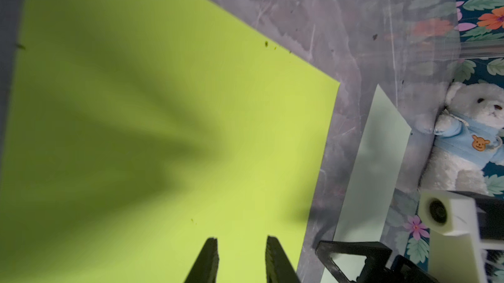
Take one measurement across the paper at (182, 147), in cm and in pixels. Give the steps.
Physical span: about 20.5 cm
Edges: (7, 123), (319, 166)
Apparent span = sqrt((319 - 7)^2 + (166 - 123)^2) = 315 px
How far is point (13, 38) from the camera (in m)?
0.07
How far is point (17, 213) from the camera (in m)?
0.08
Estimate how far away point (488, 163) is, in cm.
55.5
